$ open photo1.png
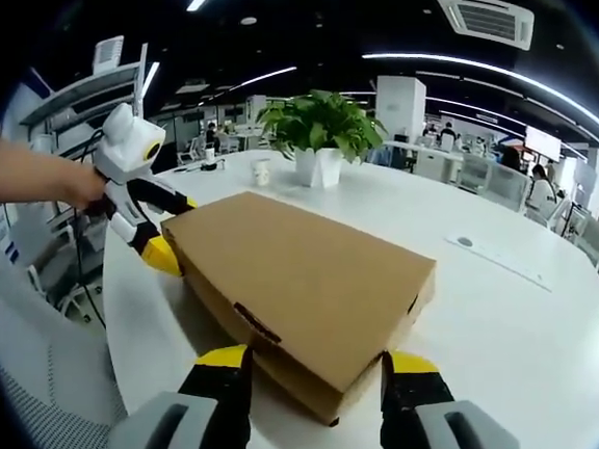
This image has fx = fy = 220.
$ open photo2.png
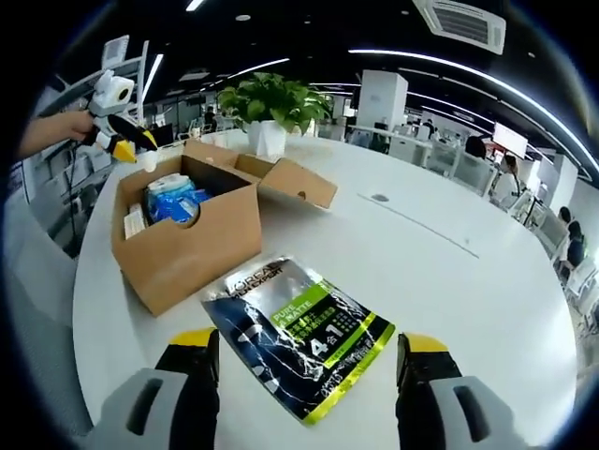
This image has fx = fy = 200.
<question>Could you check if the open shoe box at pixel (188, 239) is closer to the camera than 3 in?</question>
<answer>no</answer>
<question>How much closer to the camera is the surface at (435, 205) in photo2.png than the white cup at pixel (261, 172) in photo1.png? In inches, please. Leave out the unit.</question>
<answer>10.9</answer>
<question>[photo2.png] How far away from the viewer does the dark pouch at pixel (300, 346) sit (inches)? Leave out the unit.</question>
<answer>5.9</answer>
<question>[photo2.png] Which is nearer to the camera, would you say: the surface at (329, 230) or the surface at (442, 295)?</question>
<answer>surface at (442, 295)</answer>
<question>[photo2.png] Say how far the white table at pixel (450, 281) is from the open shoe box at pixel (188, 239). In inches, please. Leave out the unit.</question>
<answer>12.5</answer>
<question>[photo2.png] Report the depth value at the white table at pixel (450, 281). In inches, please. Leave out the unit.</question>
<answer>8.7</answer>
